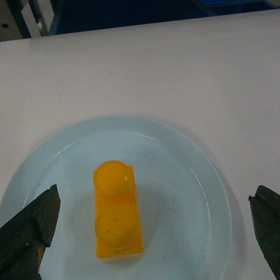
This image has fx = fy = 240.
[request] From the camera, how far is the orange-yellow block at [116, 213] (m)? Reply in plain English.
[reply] The range from the camera to the orange-yellow block at [116, 213] is 0.141 metres.
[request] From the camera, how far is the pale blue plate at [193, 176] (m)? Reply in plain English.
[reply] The range from the camera to the pale blue plate at [193, 176] is 0.213 metres.
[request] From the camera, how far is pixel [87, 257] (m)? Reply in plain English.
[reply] The range from the camera to pixel [87, 257] is 0.175 metres.
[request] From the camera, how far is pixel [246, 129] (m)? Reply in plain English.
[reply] The range from the camera to pixel [246, 129] is 0.251 metres.
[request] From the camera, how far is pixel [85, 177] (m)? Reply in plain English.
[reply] The range from the camera to pixel [85, 177] is 0.214 metres.
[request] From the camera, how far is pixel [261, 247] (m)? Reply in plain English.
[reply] The range from the camera to pixel [261, 247] is 0.093 metres.
